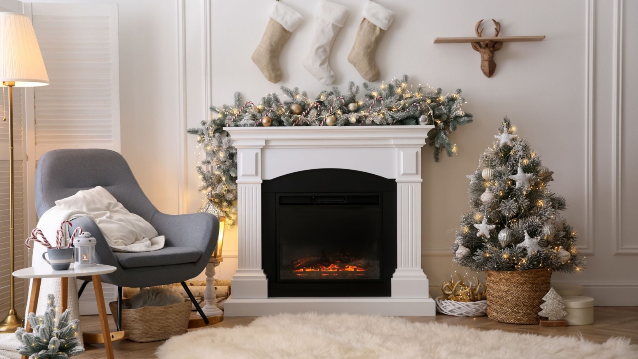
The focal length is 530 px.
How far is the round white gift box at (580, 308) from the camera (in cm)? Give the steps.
Edges: (562, 300), (594, 300)
Real size ≈ 18.3 cm
Size in pixels = 594 - 562 = 32 px
Distance = focal length · real size / size in pixels = 530 · 18.3 / 32 = 303.1 cm
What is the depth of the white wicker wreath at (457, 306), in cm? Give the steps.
Edges: (435, 305), (486, 309)
Real size ≈ 31.3 cm
Size in pixels = √((486 - 435)² + (309 - 305)²) = 51 px
Distance = focal length · real size / size in pixels = 530 · 31.3 / 51 = 325.3 cm
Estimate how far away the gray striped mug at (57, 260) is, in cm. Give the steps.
Edges: (41, 256), (72, 256)
Real size ≈ 12.4 cm
Size in pixels = 72 - 41 = 31 px
Distance = focal length · real size / size in pixels = 530 · 12.4 / 31 = 212.0 cm
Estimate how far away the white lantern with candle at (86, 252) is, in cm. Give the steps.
Edges: (84, 231), (85, 267)
Real size ≈ 14.8 cm
Size in pixels = √((85 - 84)² + (267 - 231)²) = 36 px
Distance = focal length · real size / size in pixels = 530 · 14.8 / 36 = 217.9 cm
